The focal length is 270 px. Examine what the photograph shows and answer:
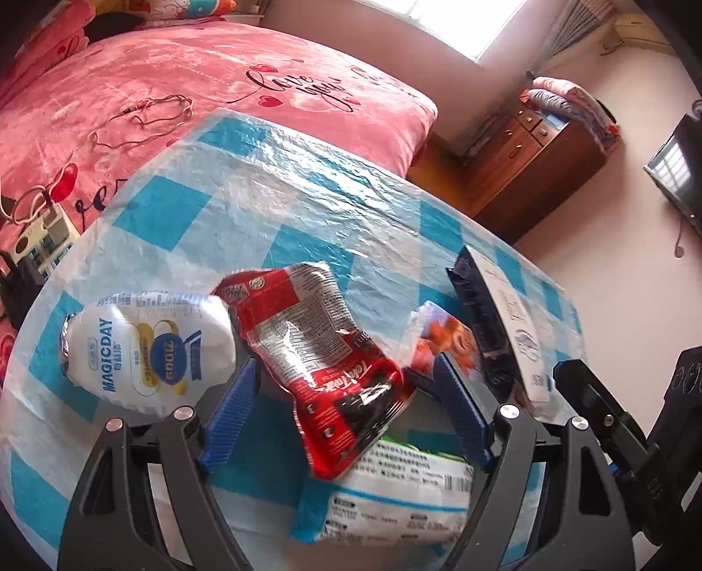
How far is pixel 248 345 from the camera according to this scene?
116 mm

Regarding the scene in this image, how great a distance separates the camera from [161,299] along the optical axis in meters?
0.103

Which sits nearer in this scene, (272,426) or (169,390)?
(169,390)

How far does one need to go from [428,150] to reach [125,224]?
7.030ft

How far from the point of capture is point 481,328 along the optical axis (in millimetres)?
169

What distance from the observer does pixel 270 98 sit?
44.4 centimetres

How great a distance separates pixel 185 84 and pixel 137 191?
494 mm

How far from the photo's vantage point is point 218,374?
0.105 m

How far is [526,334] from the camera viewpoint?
0.158m

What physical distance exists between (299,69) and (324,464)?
3.010 feet

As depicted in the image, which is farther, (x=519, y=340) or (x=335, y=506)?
(x=519, y=340)

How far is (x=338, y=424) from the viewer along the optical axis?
3.98 inches

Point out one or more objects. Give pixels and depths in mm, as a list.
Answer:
- checked desk (281, 211): 187 mm
- green-and-white packet (395, 496): 96 mm
- white pouch (145, 352): 90 mm
- orange-printed wrapper (443, 338): 155 mm
- milk carton (505, 325): 149 mm
- red snack wrapper (325, 365): 118 mm

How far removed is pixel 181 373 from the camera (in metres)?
0.096

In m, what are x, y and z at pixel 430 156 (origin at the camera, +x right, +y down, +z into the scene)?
(0.627, -0.978, 1.785)

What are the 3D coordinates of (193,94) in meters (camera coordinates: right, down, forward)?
(-0.315, -0.395, 0.378)

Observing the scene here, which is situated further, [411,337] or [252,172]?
[252,172]

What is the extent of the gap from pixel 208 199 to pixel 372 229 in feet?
0.428
